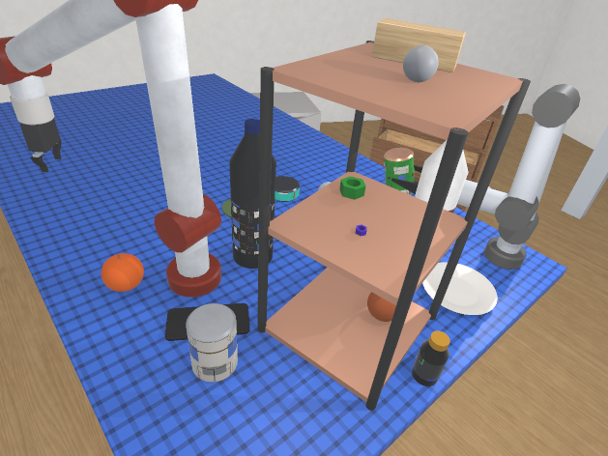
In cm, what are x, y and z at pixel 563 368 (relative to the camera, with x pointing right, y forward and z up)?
(108.5, 168.1, -58.9)

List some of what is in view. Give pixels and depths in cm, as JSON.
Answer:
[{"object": "block", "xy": [413, 35], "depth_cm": 52.2}, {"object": "ball", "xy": [420, 64], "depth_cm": 45.2}, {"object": "bottle", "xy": [248, 197], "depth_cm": 77.0}, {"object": "can", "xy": [398, 167], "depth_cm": 100.9}]

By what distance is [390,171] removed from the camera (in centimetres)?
102.7

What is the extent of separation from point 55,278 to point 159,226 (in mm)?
267

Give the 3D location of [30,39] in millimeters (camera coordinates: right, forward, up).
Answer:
(-462, 702, 320)

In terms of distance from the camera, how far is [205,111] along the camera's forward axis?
154.9 centimetres

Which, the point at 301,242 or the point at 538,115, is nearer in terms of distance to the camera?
the point at 301,242

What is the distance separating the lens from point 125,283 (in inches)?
30.08

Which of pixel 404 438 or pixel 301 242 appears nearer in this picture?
pixel 301 242

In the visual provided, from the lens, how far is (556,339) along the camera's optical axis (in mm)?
1804

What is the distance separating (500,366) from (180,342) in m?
1.450

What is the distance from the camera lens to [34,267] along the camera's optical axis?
834 millimetres

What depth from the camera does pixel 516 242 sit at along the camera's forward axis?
2.932 ft

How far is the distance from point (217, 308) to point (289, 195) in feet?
1.643

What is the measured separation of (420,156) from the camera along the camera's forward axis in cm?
185.0

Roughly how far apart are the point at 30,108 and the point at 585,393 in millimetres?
2043

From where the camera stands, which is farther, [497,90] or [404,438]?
[404,438]

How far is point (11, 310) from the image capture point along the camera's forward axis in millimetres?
1720
